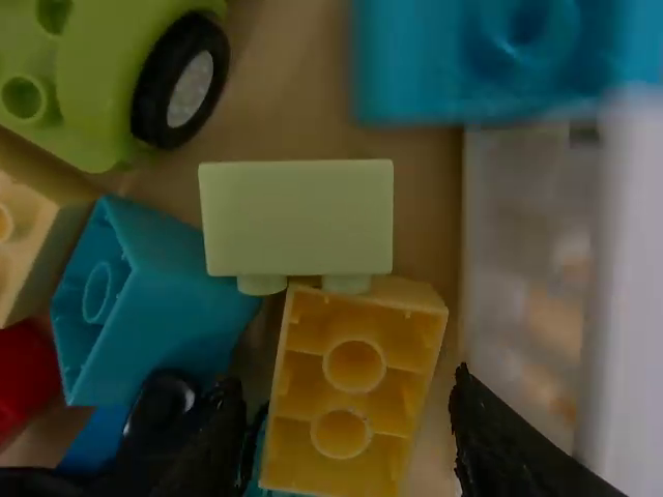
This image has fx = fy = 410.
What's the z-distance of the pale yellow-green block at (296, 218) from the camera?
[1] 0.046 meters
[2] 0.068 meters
2
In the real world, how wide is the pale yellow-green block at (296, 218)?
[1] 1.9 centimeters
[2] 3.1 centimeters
1
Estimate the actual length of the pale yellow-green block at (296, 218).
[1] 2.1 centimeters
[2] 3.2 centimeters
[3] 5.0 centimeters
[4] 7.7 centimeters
2
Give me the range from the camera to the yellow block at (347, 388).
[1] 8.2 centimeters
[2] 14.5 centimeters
1
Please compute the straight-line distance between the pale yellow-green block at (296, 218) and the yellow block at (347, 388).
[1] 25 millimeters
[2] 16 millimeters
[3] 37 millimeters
3
